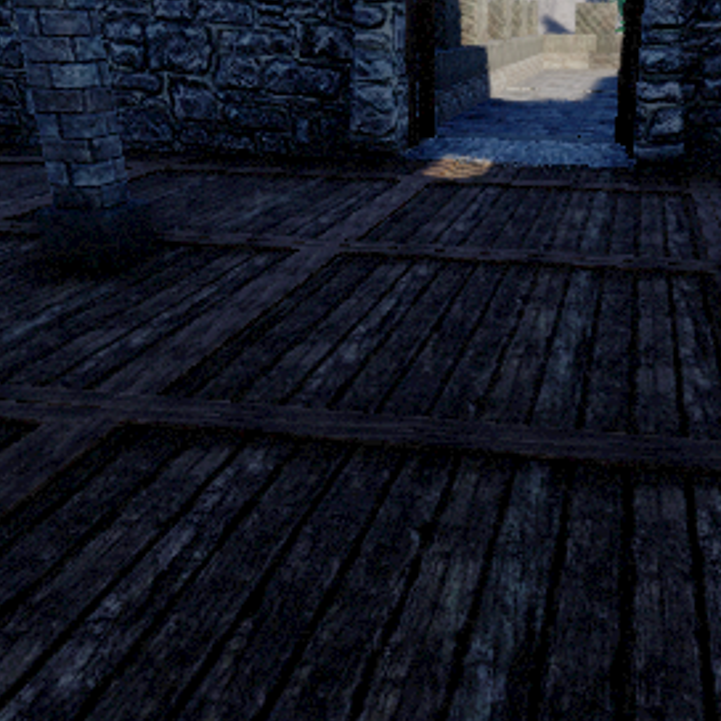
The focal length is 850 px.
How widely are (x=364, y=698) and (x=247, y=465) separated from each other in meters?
1.41

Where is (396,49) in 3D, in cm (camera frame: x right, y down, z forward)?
(48, -356, 1007)

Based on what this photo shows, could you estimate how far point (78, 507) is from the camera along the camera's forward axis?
326cm

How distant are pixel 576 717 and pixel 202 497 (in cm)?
168

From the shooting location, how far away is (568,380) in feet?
13.4

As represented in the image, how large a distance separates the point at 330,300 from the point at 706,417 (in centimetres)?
257

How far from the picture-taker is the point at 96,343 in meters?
4.88

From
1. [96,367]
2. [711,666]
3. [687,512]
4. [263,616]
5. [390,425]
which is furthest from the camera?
[96,367]

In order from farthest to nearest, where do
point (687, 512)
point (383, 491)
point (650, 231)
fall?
point (650, 231) → point (383, 491) → point (687, 512)

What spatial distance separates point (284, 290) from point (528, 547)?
3.13 m

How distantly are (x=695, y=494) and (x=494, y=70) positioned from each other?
55.7ft

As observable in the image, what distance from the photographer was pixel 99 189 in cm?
613

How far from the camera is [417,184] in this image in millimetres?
8892

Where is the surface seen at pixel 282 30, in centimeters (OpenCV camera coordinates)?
(-81, -380, 1041)

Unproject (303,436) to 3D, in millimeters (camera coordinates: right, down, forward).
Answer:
(-214, 326, 3635)

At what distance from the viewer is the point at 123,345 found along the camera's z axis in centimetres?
483

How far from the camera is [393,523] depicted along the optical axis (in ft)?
9.85

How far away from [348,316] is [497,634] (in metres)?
2.96

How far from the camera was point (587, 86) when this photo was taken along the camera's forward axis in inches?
845

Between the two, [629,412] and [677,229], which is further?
[677,229]

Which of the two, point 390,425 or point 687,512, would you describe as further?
point 390,425

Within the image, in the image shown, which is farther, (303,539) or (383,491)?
(383,491)

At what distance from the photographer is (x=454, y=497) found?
124 inches
